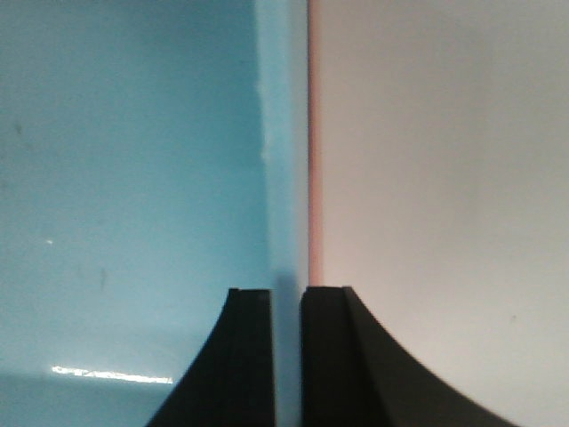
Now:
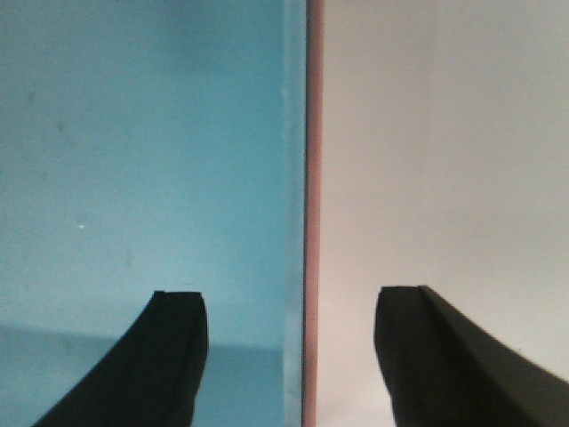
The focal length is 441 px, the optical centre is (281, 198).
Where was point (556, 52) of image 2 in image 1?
[526, 48]
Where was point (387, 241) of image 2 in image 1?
[389, 220]
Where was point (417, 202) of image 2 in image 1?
[414, 184]
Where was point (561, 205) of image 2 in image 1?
[541, 181]
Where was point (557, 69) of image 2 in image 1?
[528, 63]
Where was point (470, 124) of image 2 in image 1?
[456, 114]
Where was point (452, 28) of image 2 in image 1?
[435, 33]
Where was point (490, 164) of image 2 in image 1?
[475, 147]
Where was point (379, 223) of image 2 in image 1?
[381, 204]
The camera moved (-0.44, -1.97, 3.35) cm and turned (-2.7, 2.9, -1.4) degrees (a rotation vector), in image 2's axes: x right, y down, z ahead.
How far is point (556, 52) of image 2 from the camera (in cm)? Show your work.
Same point in image 1: (526, 48)
Lens distortion: small
Without the rotation = (526, 48) rotated by (2.7, -2.9, 1.4) degrees = (505, 35)
Shift in x = 505 - 556 = -51 px
Pixels from centre = 505 - 281 = 224 px
Depth = (focal length · move right - pixels from centre · move ahead) / shift = (441 · (-0.44) - 224 · 3.35) / (-51) = (-194.04 - 750.4) / (-51) = -944.44 / (-51) = 18.5 cm
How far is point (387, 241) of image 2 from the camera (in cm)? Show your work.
Same point in image 1: (389, 220)
Lens distortion: small
Without the rotation = (389, 220) rotated by (2.7, -2.9, 1.4) degrees = (365, 201)
Shift in y = 201 - 241 = -40 px
Pixels from centre = 201 - 198 = 3 px
Depth = (focal length · move down - pixels from centre · move ahead) / shift = (441 · (-1.97) - 3 · 3.35) / (-40) = (-868.77 - 10.05) / (-40) = -878.82 / (-40) = 22.0 cm
